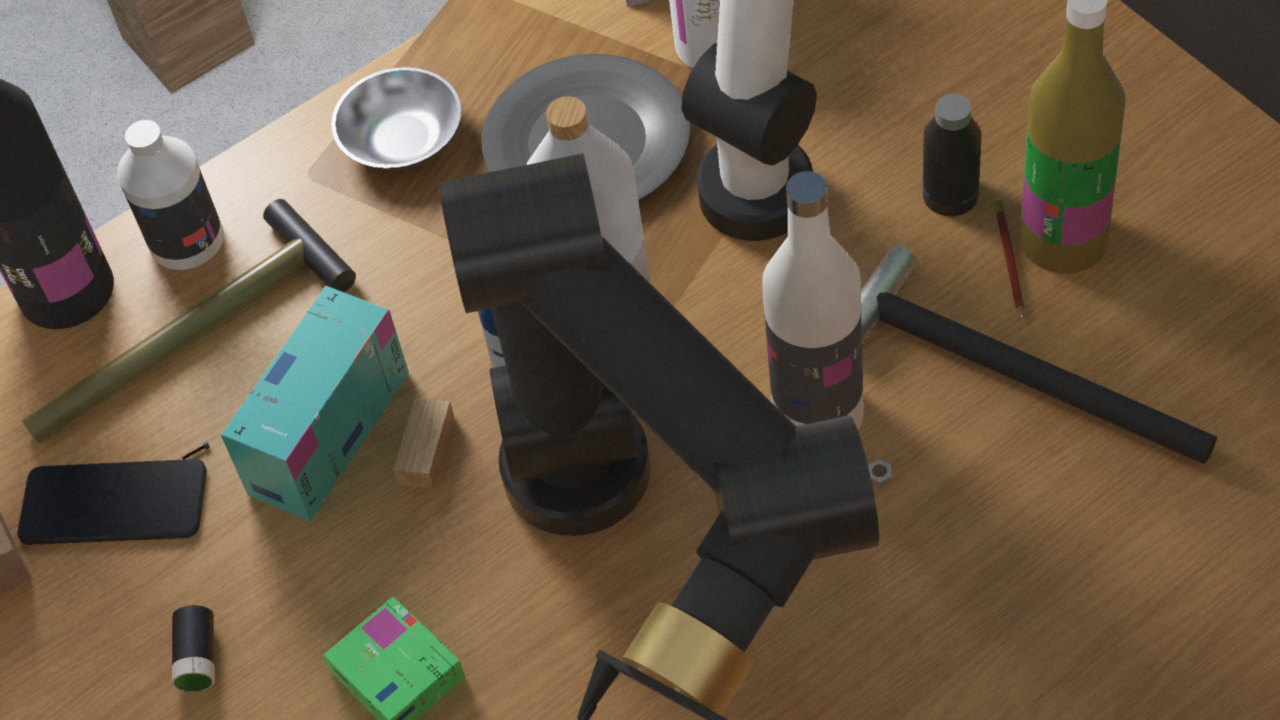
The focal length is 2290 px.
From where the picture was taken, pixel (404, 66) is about 7.2 ft away.
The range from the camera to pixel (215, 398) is 6.5 ft.
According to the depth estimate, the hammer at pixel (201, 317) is 6.6 ft from the camera.
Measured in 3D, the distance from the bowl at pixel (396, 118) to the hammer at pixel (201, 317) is 0.9 ft.
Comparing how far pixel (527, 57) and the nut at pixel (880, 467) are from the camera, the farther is pixel (527, 57).
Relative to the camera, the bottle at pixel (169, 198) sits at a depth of 6.5 ft.
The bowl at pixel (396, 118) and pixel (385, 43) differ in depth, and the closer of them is the bowl at pixel (396, 118).
